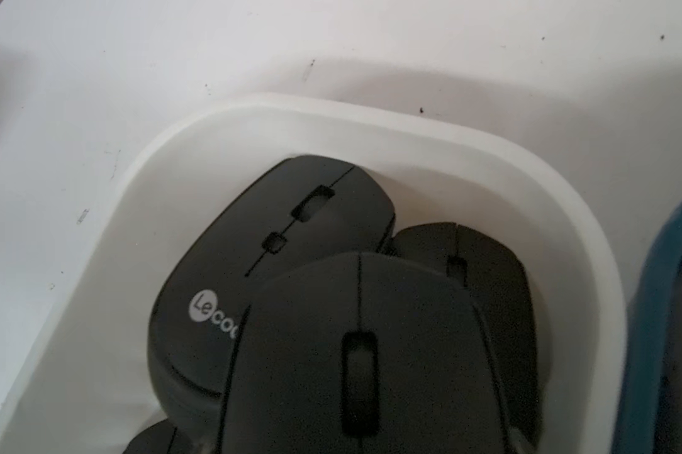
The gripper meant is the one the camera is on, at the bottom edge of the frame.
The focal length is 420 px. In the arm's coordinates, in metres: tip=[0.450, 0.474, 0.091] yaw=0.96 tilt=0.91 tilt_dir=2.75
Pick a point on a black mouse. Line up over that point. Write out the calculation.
Black mouse: at (315, 209)
Going straight down, the gripper lands at: (366, 452)
Offset right in the picture ≈ -0.023 m
Offset up in the picture ≈ 0.066 m
Picture right, in the arm's axes = (cos(yaw), sin(yaw)) = (cos(0.96), sin(0.96)) = (0.574, 0.819)
Picture up, in the arm's axes = (-sin(yaw), cos(yaw)) = (-0.819, 0.574)
Move = offset right × picture right + offset up × picture up = -0.023 × (0.574, 0.819) + 0.066 × (-0.819, 0.574) = (-0.067, 0.019) m
Target = tip + move = (0.450, 0.474) + (-0.067, 0.019) = (0.383, 0.493) m
Distance to move = √((-0.067)² + 0.019²) = 0.070 m
Lined up to begin with (within 0.02 m)? 0.070 ≥ 0.02, so no
